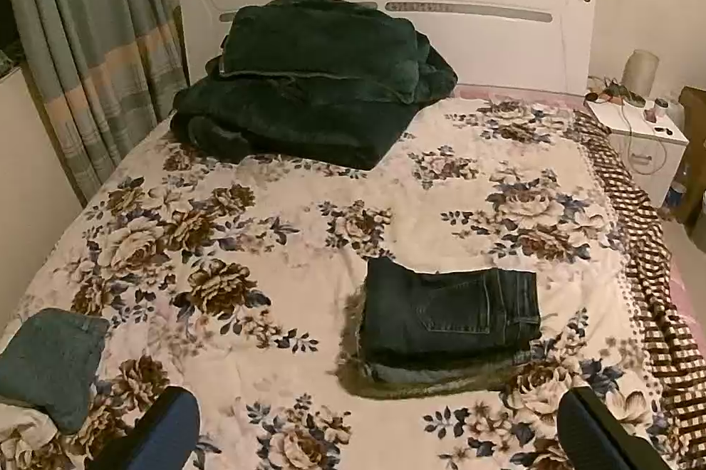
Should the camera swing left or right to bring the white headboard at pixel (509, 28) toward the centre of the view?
Right
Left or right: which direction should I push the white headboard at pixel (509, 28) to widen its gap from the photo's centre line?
Right
